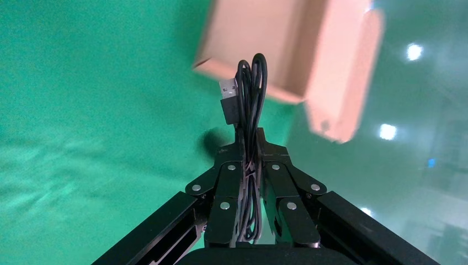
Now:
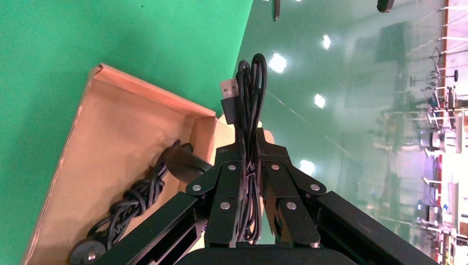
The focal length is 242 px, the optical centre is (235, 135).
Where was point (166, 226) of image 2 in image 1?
on the gripper
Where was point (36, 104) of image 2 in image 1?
out of view
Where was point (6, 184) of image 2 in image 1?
[190, 11]
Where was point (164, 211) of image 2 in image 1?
on the gripper
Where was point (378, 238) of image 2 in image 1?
on the gripper
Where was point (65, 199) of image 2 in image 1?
[223, 34]
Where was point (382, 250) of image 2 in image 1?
on the gripper
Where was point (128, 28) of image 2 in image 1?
out of view
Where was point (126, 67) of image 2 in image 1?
out of view
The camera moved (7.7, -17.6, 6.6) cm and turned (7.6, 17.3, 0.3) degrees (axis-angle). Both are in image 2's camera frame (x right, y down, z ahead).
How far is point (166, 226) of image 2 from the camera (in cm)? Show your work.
In image 1: it moves with the camera, so can't triangulate
Depth ≈ 8.3 cm
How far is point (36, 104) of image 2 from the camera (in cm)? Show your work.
In image 1: out of view, so can't triangulate
Depth ≈ 26.6 cm
